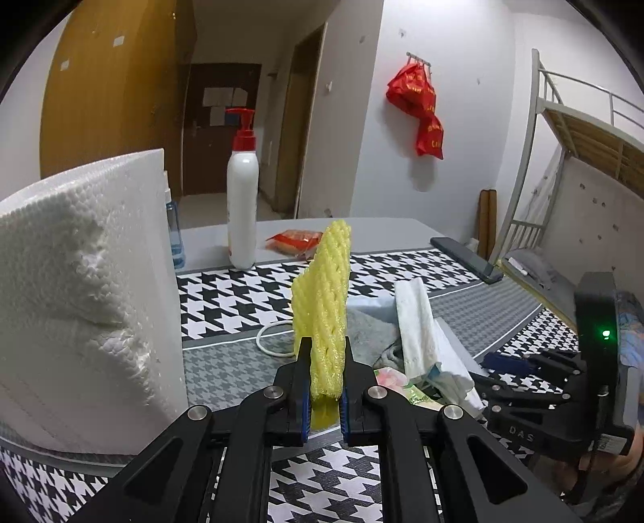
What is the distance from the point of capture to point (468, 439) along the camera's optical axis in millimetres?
53

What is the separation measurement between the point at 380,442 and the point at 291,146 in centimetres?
281.8

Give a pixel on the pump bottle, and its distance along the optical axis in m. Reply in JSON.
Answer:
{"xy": [242, 205], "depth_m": 0.263}

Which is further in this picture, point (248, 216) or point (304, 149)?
point (304, 149)

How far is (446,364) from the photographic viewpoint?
0.14 metres

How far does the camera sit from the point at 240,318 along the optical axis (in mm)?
235

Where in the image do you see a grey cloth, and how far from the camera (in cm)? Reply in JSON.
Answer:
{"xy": [370, 334], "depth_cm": 20.2}

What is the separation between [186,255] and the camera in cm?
32.1

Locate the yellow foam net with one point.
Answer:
(324, 306)

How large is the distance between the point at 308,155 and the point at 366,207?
79.9 centimetres

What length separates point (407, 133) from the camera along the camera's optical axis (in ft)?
4.05

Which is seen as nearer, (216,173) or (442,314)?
(442,314)

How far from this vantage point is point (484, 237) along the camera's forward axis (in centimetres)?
194.0

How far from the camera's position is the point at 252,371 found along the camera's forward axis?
0.604ft

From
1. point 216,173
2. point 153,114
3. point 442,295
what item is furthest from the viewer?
point 216,173

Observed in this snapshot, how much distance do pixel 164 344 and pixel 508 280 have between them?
21.44 inches

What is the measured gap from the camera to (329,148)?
1507mm

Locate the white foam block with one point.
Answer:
(89, 298)

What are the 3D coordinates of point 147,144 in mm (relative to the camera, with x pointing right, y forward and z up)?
(-1235, 1205, 946)

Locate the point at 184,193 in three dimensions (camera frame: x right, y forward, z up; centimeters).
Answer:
(-206.9, 309.9, 128.1)

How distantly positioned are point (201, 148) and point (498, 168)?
3.67 metres
